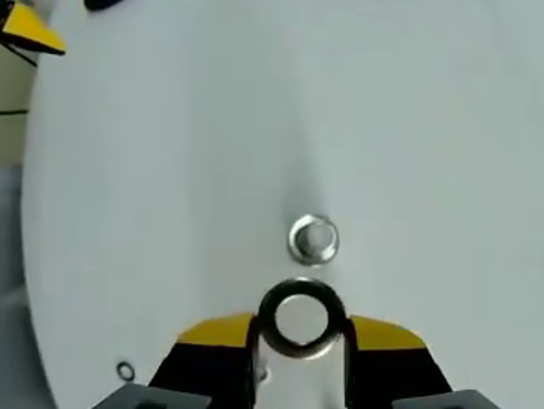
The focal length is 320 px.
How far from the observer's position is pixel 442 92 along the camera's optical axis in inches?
9.44

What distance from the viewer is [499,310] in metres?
0.207

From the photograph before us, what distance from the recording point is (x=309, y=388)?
20.8 centimetres

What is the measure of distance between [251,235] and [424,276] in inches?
5.28

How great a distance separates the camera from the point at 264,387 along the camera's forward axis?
0.687 feet

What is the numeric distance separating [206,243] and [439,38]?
0.938 ft

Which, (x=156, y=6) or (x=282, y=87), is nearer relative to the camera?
(x=282, y=87)

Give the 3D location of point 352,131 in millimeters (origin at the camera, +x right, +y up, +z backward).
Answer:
(63, 57, -238)

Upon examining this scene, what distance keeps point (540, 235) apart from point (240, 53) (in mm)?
322

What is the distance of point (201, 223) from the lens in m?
0.231

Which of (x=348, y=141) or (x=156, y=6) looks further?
(x=156, y=6)

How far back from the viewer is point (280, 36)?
10.02 inches

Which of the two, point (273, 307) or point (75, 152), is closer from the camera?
point (273, 307)

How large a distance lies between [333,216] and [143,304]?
0.160 metres

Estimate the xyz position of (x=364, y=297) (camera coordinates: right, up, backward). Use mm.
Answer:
(66, -68, -217)

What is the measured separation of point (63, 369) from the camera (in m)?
0.215

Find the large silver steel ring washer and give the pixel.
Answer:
(300, 288)

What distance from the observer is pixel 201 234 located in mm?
230
